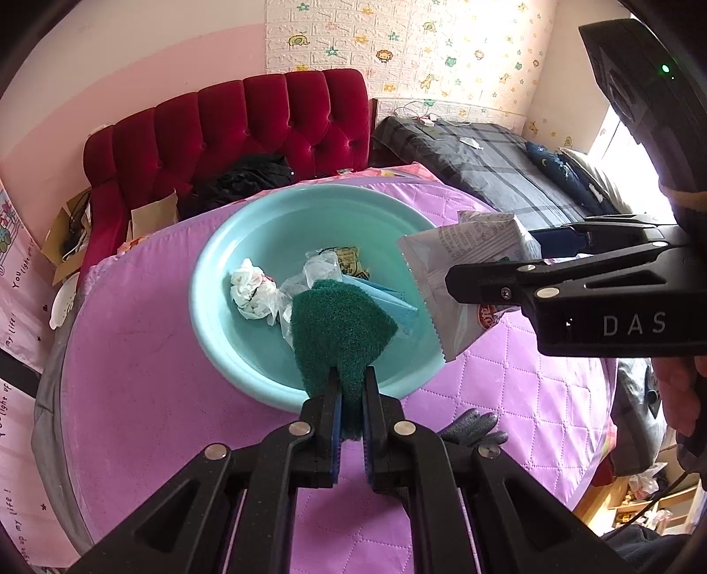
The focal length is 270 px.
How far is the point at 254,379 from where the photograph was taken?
18.9 cm

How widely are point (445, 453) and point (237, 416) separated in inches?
9.95

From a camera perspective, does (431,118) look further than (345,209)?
Yes

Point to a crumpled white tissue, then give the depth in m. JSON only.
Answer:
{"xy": [249, 289], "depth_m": 0.276}

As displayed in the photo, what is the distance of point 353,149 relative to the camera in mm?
1102

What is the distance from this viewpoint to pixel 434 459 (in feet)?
0.20

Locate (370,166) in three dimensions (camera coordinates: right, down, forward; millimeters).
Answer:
(127, -815, 1438)

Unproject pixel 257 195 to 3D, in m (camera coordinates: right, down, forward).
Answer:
(-0.183, -0.221, 0.494)

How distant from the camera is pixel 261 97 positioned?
78.5cm

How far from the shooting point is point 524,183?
1.05 meters

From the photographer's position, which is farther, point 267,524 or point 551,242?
point 551,242

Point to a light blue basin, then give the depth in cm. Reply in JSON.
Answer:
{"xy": [229, 247], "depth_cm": 27.8}

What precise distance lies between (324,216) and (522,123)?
2.35m

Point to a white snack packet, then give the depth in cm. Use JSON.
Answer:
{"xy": [432, 258], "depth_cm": 13.3}

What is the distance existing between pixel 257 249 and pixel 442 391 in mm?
275

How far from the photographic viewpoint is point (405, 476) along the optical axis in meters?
0.06

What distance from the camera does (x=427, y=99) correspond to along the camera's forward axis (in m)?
1.18

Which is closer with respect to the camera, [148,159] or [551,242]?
[551,242]

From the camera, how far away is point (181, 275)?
1.117 ft

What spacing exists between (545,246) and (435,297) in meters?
0.08

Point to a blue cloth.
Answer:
(389, 304)
